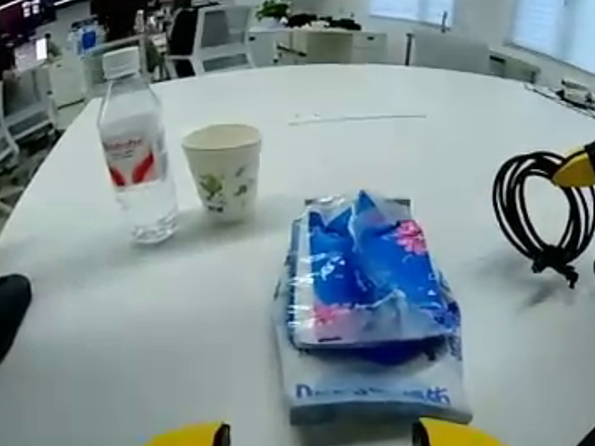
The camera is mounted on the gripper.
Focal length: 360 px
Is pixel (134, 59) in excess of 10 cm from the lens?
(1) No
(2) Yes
2

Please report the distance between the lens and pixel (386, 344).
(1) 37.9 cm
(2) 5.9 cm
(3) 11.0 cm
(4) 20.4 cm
4

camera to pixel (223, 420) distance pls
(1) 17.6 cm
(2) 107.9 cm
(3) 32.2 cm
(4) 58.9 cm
1

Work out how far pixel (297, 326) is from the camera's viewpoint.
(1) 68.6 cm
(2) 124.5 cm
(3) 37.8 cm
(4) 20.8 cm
4

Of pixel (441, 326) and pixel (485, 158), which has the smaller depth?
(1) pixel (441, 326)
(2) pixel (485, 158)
1

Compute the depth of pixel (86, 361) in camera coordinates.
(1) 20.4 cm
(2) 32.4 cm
1

